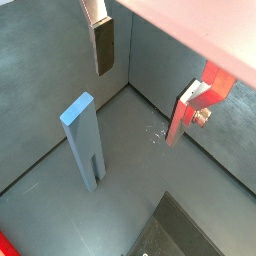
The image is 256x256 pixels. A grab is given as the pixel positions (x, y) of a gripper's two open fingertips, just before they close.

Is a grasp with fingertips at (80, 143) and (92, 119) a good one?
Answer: No

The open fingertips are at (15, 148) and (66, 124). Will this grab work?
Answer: No

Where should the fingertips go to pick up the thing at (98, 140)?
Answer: [[57, 136], [104, 114]]

